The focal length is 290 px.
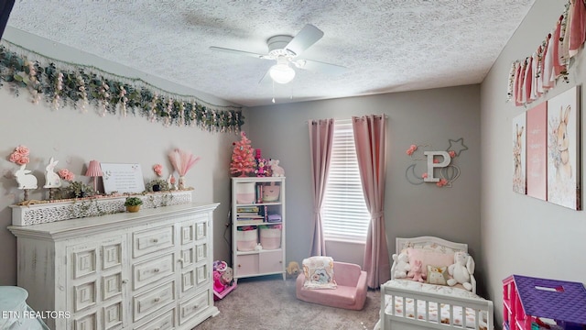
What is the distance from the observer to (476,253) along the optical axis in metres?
3.31

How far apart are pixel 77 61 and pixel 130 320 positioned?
2078 mm

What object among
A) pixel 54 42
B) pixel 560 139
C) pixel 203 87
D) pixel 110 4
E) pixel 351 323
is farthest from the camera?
pixel 203 87

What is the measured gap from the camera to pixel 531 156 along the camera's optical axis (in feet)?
5.45

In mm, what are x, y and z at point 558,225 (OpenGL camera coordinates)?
(1277, -293, -1395)

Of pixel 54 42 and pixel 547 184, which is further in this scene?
pixel 54 42

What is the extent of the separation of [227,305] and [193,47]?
2.71 metres

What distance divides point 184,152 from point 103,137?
861 mm

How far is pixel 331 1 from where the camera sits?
166 cm

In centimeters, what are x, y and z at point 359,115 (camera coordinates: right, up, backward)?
(88, 65, -384)

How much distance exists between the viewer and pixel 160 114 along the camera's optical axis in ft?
10.1

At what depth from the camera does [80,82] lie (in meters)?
2.34

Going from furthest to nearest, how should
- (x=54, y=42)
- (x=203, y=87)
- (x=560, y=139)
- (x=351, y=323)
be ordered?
(x=203, y=87), (x=351, y=323), (x=54, y=42), (x=560, y=139)

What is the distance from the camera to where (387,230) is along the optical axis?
145 inches

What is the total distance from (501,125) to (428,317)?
169 centimetres

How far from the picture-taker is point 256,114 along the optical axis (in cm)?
446

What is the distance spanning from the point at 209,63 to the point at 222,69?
0.55ft

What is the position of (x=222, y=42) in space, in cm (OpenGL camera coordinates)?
(-54, 93, -221)

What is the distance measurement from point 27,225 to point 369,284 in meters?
3.40

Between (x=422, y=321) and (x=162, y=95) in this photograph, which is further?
(x=162, y=95)

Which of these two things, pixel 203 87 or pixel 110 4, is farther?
pixel 203 87

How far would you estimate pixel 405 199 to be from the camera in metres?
3.62

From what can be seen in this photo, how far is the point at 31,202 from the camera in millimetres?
1967
